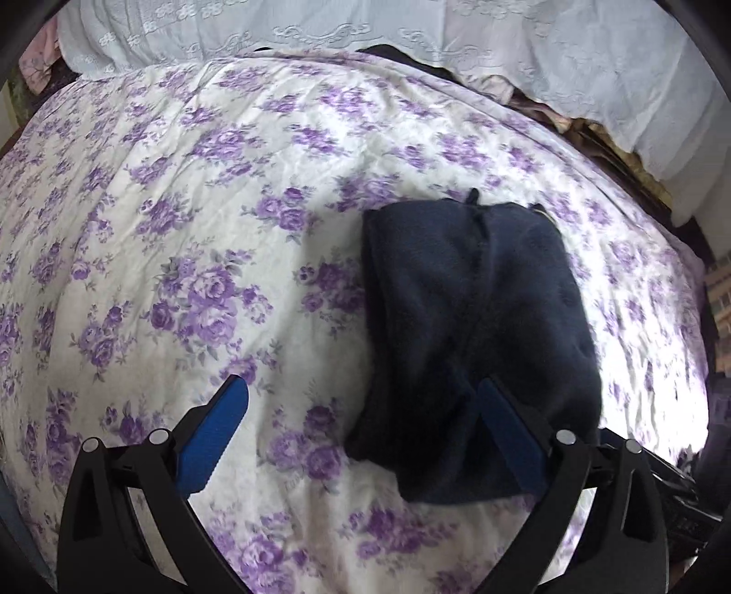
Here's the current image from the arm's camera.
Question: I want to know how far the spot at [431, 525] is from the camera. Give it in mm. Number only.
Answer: 124

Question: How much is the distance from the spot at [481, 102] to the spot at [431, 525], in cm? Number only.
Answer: 49.2

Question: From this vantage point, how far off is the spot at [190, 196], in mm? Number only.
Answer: 181

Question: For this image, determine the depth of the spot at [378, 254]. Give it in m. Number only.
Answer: 0.167

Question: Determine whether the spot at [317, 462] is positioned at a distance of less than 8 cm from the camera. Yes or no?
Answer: no

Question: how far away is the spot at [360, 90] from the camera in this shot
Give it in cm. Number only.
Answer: 29.3

